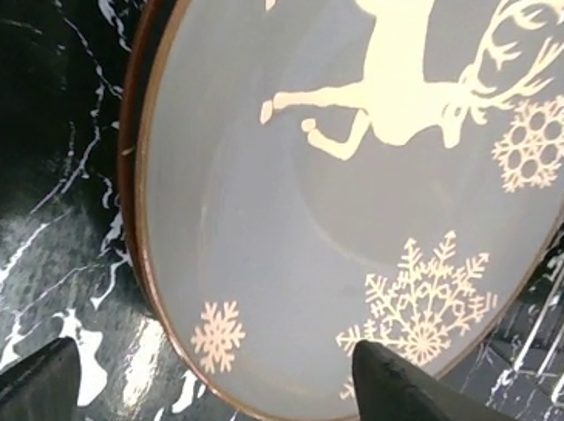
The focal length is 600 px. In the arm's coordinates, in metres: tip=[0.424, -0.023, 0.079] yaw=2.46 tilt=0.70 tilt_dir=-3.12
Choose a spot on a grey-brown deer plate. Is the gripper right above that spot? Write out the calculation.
Grey-brown deer plate: at (380, 130)
Going straight down, the gripper lands at: (162, 302)
Error right in the picture ≈ 0.094 m
Error up in the picture ≈ 0.038 m
Picture right, in the arm's axes = (cos(yaw), sin(yaw)) = (cos(2.46), sin(2.46)) = (-0.777, 0.630)
Picture up, in the arm's axes = (-sin(yaw), cos(yaw)) = (-0.630, -0.777)
Move = error right · picture right + error up · picture up = 0.094 · (-0.777, 0.630) + 0.038 · (-0.630, -0.777) = (-0.097, 0.030) m
Goal = tip + move = (0.424, -0.023) + (-0.097, 0.030) = (0.327, 0.007) m
Distance to move = √((-0.097)² + 0.030²) = 0.102 m
Lined up (within 0.02 m)? 0.102 ≥ 0.02, so no
